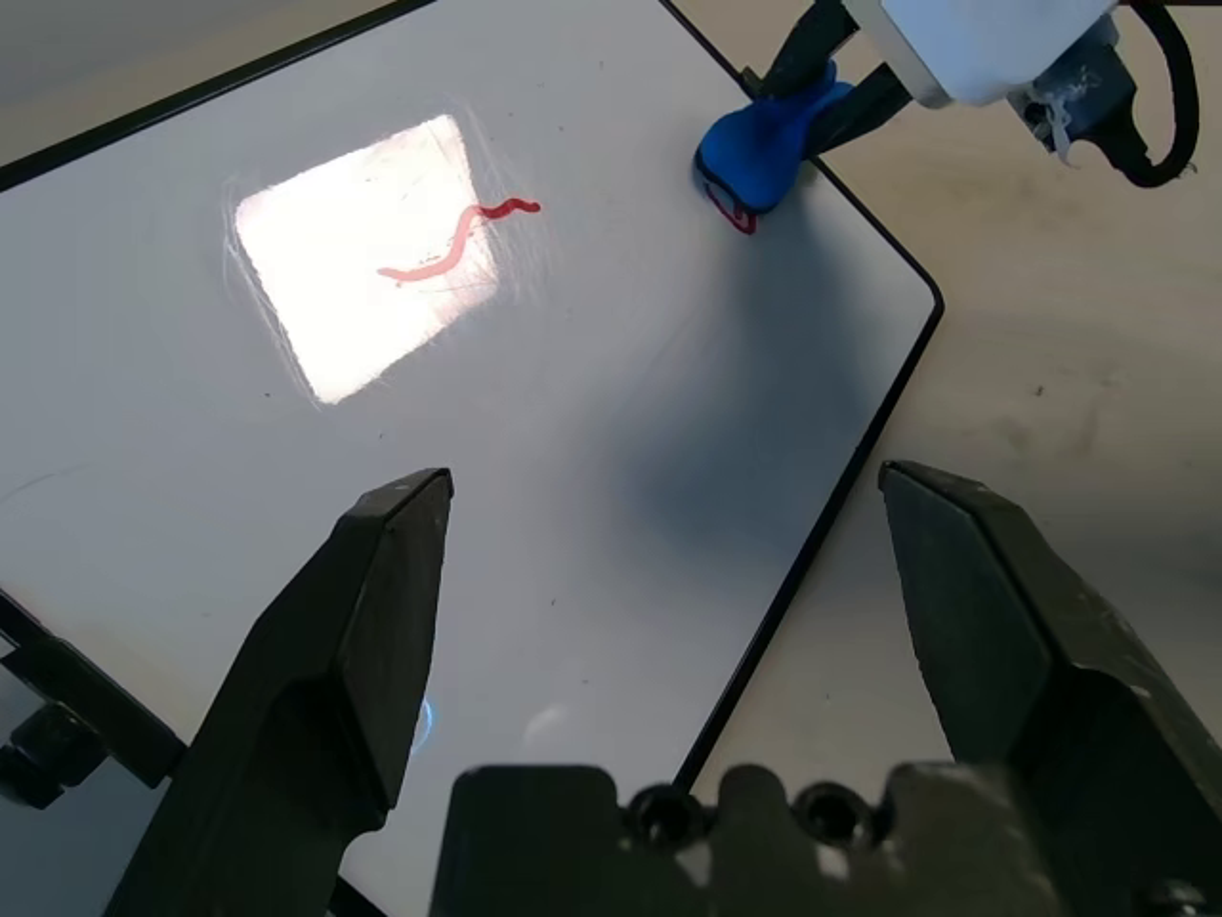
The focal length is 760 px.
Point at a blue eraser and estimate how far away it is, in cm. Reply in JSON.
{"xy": [753, 151], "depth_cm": 27.1}
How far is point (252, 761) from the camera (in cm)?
6.9
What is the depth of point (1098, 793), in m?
0.072
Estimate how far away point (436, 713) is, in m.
0.165
